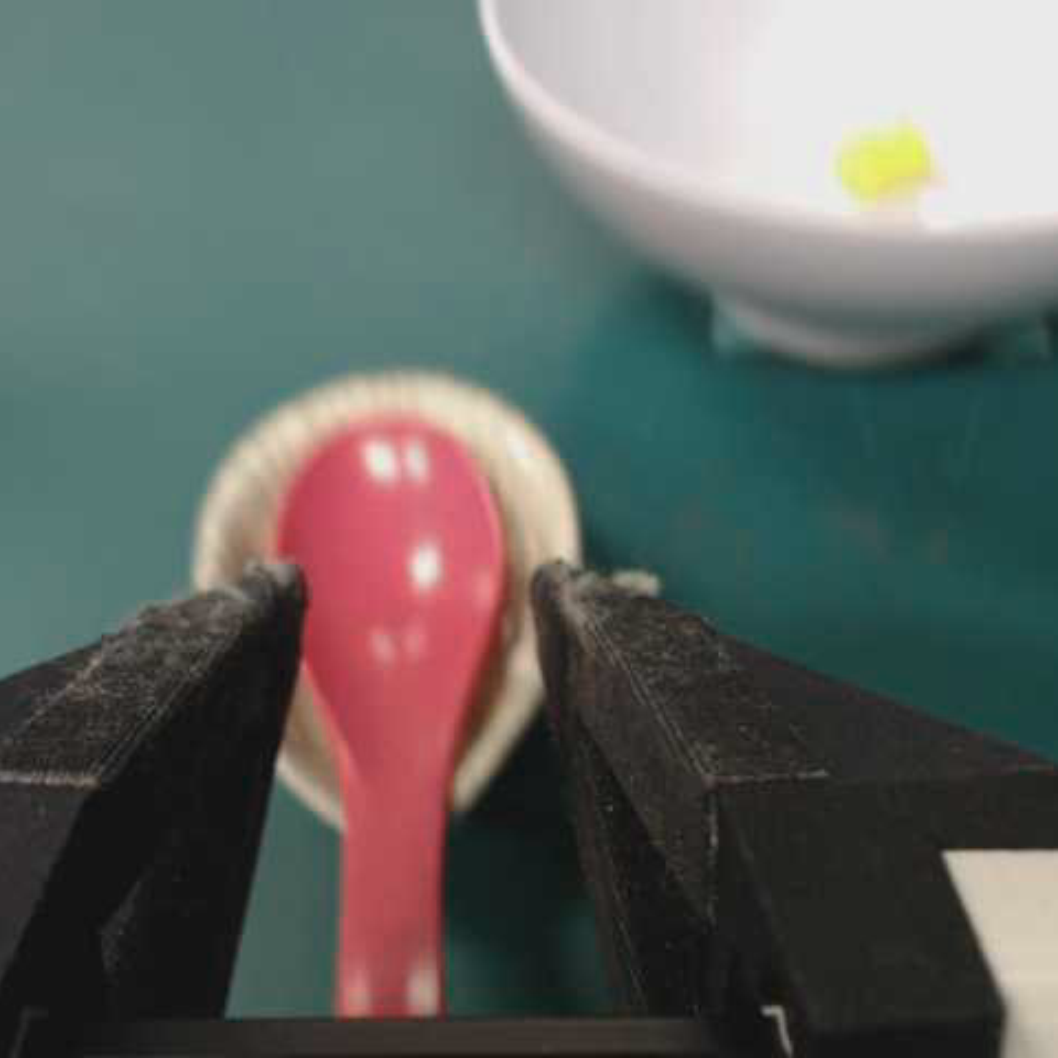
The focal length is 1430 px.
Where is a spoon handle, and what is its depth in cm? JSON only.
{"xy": [393, 849], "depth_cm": 18.8}
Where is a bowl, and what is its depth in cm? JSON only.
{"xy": [706, 122], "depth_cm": 31.2}
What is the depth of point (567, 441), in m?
0.280
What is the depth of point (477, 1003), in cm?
21.0
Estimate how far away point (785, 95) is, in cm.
31.8
